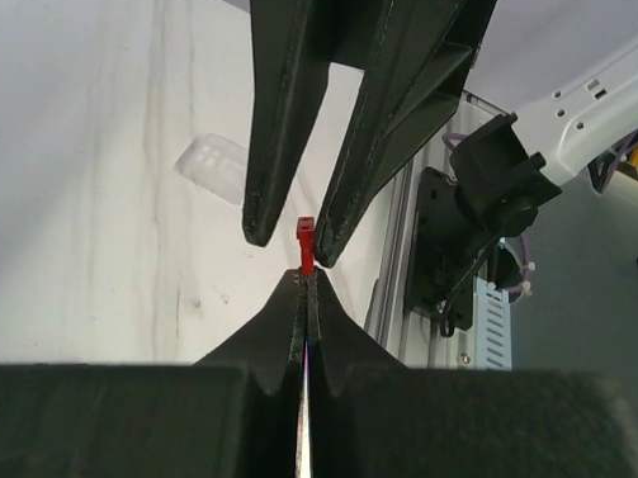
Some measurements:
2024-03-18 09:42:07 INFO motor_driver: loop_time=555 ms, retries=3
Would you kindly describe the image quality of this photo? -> The photo is a little soft and grainy, with fairly even, muted lighting.
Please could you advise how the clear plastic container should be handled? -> Gently, without squeezing it hard.
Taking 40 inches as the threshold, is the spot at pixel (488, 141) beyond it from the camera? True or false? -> false
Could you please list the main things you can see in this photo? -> I can see black gripper fingers, a small red item, a clear plastic container, a pale work surface, and part of a white and black robot arm.
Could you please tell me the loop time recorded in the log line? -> The recorded loop time is 555 ms.
